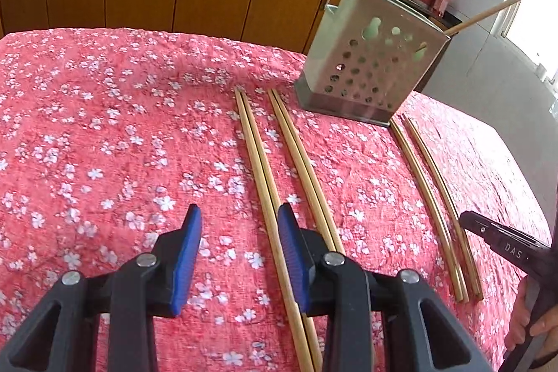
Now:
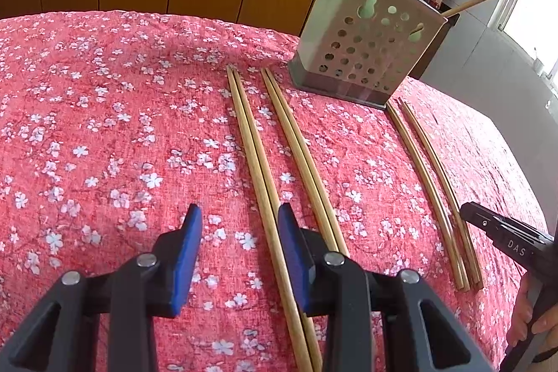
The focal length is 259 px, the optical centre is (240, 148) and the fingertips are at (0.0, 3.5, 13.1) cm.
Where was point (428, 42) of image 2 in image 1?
[430, 60]
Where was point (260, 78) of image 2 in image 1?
[267, 99]
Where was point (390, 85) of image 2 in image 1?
[393, 102]
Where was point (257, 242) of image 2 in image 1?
[265, 261]
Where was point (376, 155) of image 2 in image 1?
[379, 174]
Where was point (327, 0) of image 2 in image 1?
[332, 21]
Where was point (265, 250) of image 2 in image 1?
[273, 269]
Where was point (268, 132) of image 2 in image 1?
[275, 154]
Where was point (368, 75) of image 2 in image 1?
[372, 94]
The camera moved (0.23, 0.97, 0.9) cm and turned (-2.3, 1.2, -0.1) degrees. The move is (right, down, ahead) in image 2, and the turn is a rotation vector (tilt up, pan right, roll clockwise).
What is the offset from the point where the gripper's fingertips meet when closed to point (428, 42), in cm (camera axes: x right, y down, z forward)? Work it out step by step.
In image 1: (430, 60)
Lens distortion: too large to triangulate
Depth ≈ 20.9 cm
Right of the camera ≈ 20.5 cm
Down from the camera ≈ -11.6 cm
Offset = (right, down, depth) - fingertips = (20.5, -11.6, 20.9) - (0.0, 3.5, 13.1) = (20.5, -15.1, 7.8) cm
Would closing now pinch that exact spot? no
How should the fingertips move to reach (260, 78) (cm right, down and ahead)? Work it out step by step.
In image 1: (267, 99)
Lens distortion: too large to triangulate
Depth ≈ 26.1 cm
Right of the camera ≈ 2.1 cm
Down from the camera ≈ -7.3 cm
Offset = (right, down, depth) - fingertips = (2.1, -7.3, 26.1) - (0.0, 3.5, 13.1) = (2.1, -10.8, 13.0) cm
Would closing now pinch that exact spot? no
